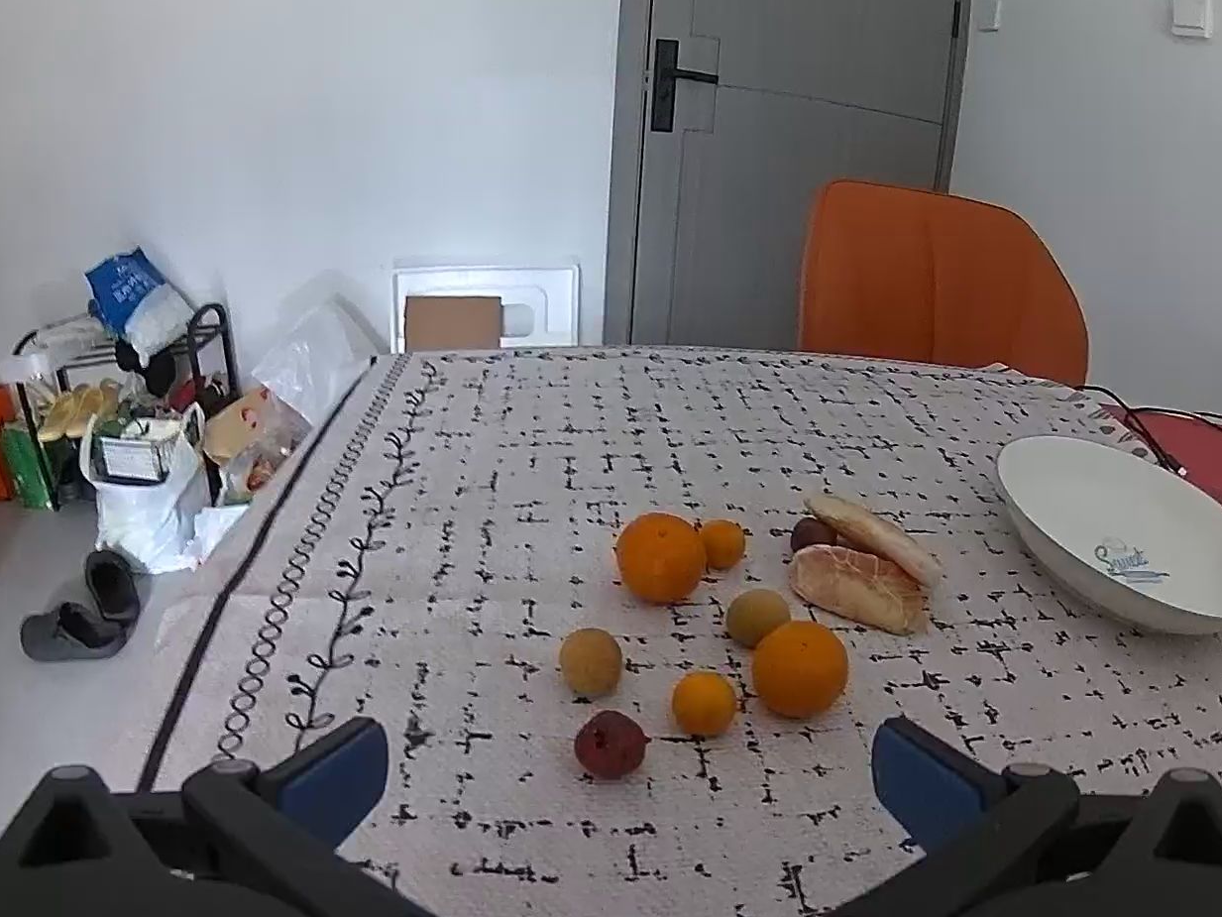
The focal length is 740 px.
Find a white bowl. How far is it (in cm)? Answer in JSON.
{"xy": [1128, 533], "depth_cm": 42.2}
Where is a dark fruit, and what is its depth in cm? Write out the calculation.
Pixel: (611, 747)
Endpoints: (586, 722), (634, 770)
Apparent size = √((634 - 586)² + (770 - 722)²) = 68 px
Real size ≈ 2.4 cm
Depth = focal length · real size / apparent size = 740 · 2.4 / 68 = 26.1 cm
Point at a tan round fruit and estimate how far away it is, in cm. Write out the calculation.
Pixel: (753, 614)
Endpoints: (729, 636), (780, 595)
Apparent size = √((780 - 729)² + (636 - 595)²) = 65 px
Real size ≈ 2.9 cm
Depth = focal length · real size / apparent size = 740 · 2.9 / 65 = 33.0 cm
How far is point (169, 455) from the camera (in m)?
1.422
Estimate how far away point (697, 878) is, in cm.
22.7
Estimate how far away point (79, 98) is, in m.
1.254
